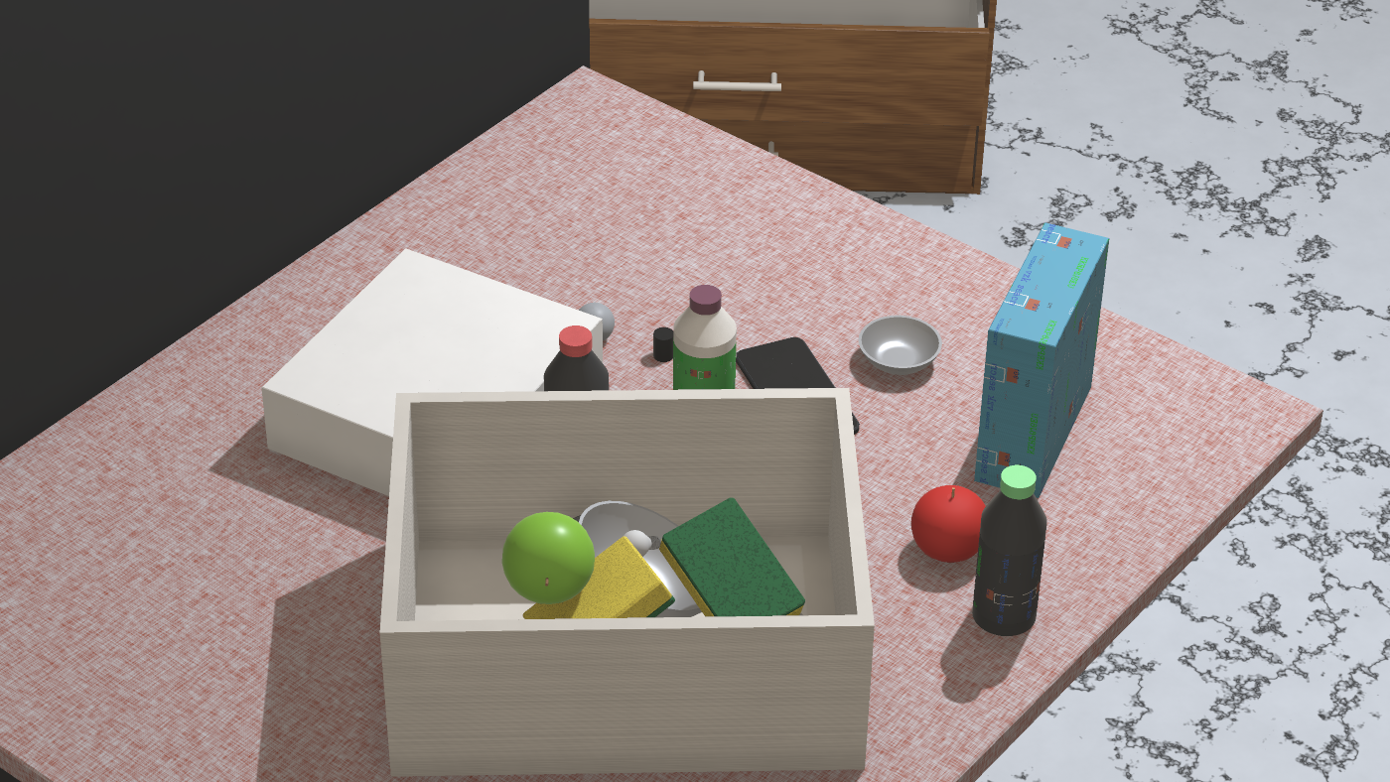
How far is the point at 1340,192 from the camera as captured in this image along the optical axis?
4.409 m

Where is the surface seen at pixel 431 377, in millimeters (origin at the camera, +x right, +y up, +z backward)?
(-246, 13, -2868)

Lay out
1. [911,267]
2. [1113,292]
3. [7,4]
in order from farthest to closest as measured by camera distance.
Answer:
1. [1113,292]
2. [911,267]
3. [7,4]

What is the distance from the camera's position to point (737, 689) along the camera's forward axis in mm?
2531

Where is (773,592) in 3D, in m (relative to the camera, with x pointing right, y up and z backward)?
(0.067, -0.172, -2.617)

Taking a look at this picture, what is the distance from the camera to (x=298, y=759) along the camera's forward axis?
102.37 inches

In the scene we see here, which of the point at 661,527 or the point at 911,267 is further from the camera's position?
the point at 911,267

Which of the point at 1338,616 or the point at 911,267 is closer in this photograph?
the point at 911,267

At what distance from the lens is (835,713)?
255.3 centimetres

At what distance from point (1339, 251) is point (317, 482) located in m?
1.926

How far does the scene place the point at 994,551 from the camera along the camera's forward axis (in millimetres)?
2664

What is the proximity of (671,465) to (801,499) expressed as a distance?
126mm

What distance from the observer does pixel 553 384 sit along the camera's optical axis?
280.4 cm

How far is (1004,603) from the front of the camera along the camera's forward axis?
2697 mm

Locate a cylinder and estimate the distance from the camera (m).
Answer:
(663, 344), 2.995 m

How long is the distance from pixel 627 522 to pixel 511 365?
0.776 ft

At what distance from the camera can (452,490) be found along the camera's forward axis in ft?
9.073

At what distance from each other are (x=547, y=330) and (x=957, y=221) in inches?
59.94
